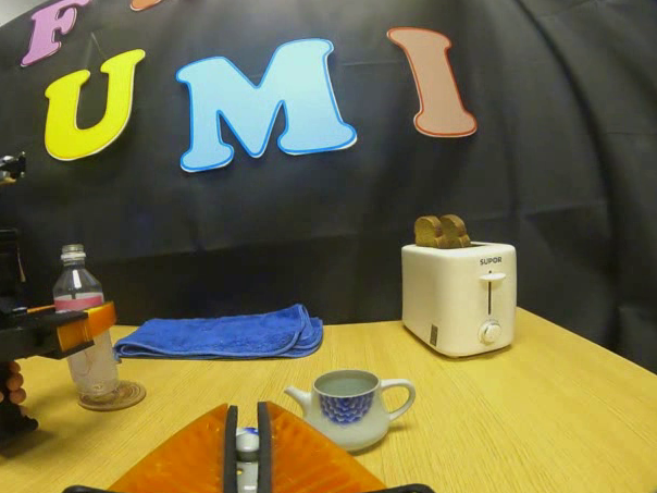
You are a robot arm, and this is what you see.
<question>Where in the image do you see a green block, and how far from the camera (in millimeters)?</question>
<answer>This image doesn't seem to have a green block in it.</answer>
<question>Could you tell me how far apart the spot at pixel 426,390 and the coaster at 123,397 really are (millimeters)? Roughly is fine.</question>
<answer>~359 millimeters</answer>
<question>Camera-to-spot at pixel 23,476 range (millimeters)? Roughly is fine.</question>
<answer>~140 millimeters</answer>
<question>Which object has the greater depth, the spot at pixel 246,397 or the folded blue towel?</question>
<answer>the folded blue towel</answer>
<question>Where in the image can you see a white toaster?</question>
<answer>457,298</answer>
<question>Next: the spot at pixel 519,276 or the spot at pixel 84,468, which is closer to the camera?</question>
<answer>the spot at pixel 84,468</answer>
